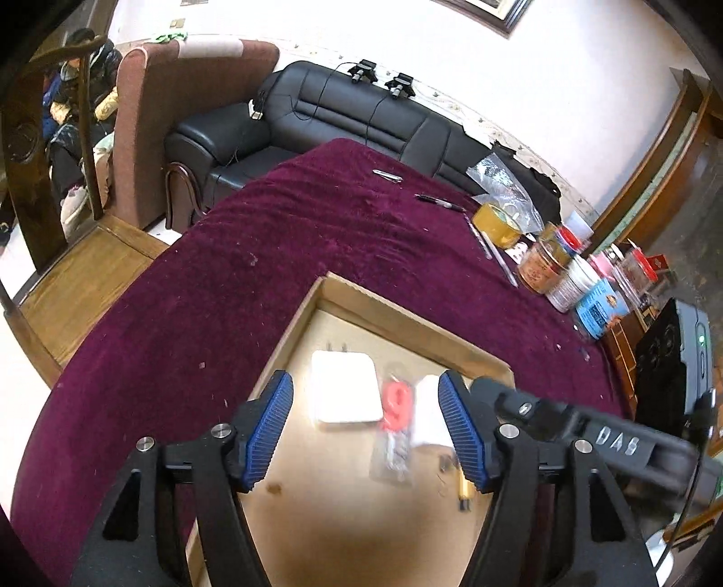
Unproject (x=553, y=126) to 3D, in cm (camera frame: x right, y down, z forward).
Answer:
(111.3, -104.5, 107.8)

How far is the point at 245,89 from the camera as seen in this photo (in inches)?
39.33

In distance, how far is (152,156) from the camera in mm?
761

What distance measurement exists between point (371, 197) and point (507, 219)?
1.042 feet

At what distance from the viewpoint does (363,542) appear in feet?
0.430

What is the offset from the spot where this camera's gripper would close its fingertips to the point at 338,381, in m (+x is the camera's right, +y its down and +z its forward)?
(-0.016, 0.015, 0.047)

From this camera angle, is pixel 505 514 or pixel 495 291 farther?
pixel 495 291

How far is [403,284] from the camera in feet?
1.006

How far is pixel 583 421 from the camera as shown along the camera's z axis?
78 millimetres

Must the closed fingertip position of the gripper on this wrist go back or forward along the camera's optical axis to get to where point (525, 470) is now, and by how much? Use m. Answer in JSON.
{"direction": "back", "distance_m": 0.075}

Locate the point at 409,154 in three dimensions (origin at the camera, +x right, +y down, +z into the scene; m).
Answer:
(0.224, -0.733, 1.191)

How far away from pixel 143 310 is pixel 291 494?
0.167m

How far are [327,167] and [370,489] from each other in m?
0.435

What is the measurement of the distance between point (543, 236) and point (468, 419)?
1.607ft

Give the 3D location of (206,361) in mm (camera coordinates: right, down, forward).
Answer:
(-107, 39, 165)

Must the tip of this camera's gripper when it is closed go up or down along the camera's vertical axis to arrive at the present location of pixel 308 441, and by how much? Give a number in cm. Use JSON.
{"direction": "down", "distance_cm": 5.5}

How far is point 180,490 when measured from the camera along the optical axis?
10.7 centimetres

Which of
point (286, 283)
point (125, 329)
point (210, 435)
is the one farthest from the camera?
point (286, 283)

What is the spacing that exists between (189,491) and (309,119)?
1.437 meters

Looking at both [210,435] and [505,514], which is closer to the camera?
[505,514]

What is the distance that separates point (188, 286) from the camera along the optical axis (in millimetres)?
191

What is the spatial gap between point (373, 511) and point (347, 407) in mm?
78

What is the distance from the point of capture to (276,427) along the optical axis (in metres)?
0.093

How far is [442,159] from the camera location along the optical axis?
46.92 inches

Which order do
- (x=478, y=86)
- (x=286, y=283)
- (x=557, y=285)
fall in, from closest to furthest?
(x=286, y=283)
(x=557, y=285)
(x=478, y=86)

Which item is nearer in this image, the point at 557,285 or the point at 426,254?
the point at 426,254

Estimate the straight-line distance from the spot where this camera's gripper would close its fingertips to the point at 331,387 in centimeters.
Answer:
5.0
